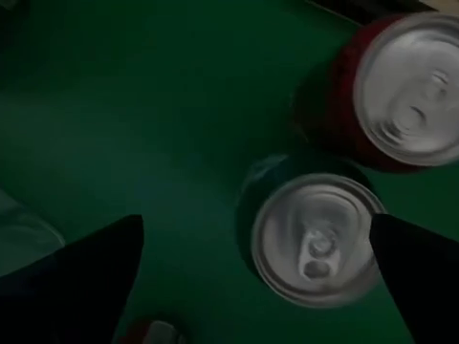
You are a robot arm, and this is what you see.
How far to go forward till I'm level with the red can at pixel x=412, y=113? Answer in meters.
approximately 0.024 meters
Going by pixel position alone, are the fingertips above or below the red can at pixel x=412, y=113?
below
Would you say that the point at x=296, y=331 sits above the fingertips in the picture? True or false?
false
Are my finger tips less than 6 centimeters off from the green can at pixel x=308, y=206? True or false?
true
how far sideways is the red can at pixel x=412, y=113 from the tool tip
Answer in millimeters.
64 millimeters right
